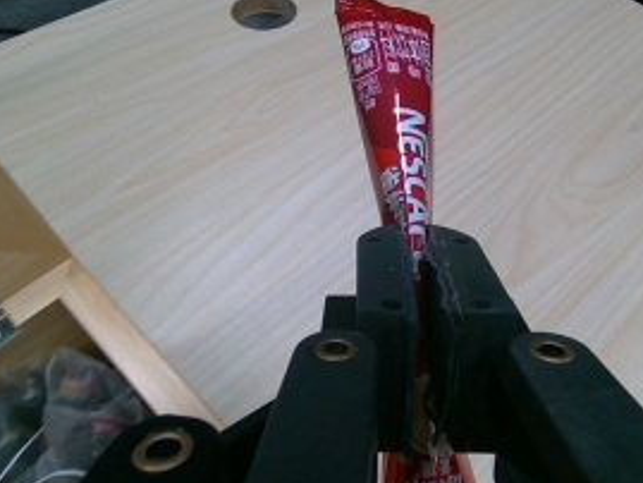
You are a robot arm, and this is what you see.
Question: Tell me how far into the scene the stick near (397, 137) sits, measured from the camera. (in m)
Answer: about 0.106 metres

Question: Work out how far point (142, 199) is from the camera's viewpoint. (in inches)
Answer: about 11.9 inches

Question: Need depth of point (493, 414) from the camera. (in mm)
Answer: about 76 millimetres

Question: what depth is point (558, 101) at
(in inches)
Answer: about 13.7 inches

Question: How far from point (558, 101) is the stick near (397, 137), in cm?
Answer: about 29.3 centimetres

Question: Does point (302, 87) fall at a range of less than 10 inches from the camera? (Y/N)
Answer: N

